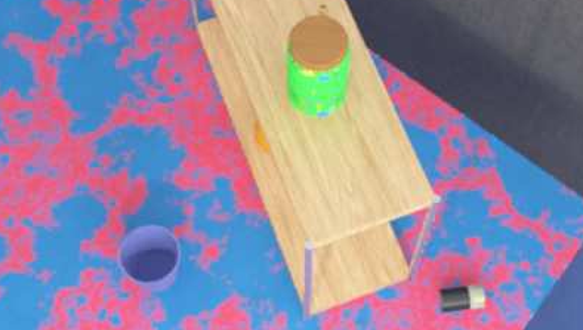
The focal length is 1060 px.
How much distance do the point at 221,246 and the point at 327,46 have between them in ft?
1.558

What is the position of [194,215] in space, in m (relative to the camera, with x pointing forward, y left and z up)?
(1.578, 0.142, -0.074)

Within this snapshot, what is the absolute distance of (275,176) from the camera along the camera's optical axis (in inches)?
62.26

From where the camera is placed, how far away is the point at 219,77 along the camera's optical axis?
1.647 m

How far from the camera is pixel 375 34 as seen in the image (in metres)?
2.109

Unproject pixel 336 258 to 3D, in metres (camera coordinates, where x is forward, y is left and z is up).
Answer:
(1.532, -0.065, -0.134)

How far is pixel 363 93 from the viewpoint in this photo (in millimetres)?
1303

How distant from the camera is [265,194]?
157.1 cm

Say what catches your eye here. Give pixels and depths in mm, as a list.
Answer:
- cup [150,258]: 1548 mm
- battery [460,298]: 1492 mm
- jar [317,65]: 1173 mm

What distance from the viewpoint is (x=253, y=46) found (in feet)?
4.361

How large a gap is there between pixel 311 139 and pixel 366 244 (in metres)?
0.310

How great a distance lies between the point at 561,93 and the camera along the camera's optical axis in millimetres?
1809

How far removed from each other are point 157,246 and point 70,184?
0.175 m

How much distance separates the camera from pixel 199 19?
1.708 m
